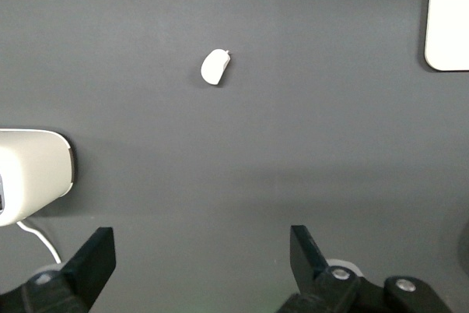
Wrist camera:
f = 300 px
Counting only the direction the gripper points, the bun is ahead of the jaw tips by 392 mm.
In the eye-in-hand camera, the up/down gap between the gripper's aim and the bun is 144 mm up.
